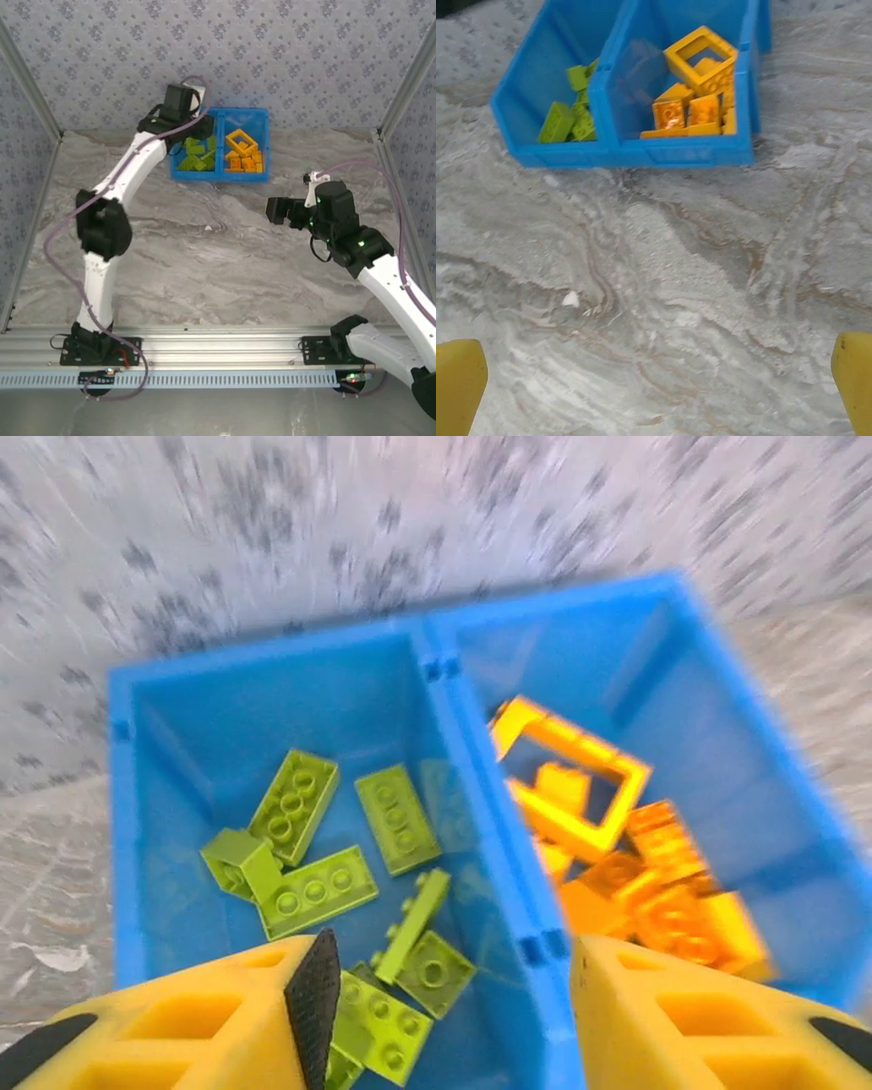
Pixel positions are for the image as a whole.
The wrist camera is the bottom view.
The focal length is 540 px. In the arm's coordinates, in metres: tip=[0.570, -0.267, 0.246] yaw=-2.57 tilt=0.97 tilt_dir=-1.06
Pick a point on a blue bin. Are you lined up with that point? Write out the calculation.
Blue bin: at (124, 845)
Spot straight below the gripper: (417, 1031)
Gap right in the picture ≈ -0.120 m
Gap up in the picture ≈ 0.059 m
Picture right, in the arm's axes = (cos(yaw), sin(yaw)) = (cos(-2.57), sin(-2.57)) = (-0.841, -0.541)
Picture up, in the arm's axes = (-sin(yaw), cos(yaw)) = (0.541, -0.841)
Move = gap right × picture right + gap up × picture up = -0.120 × (-0.841, -0.541) + 0.059 × (0.541, -0.841) = (0.133, 0.015) m
Goal = tip + move = (0.570, -0.267) + (0.133, 0.015) = (0.703, -0.252) m
Distance to move = √(0.133² + 0.015²) = 0.134 m
Lined up (within 0.02 m)? 0.134 ≥ 0.02, so no
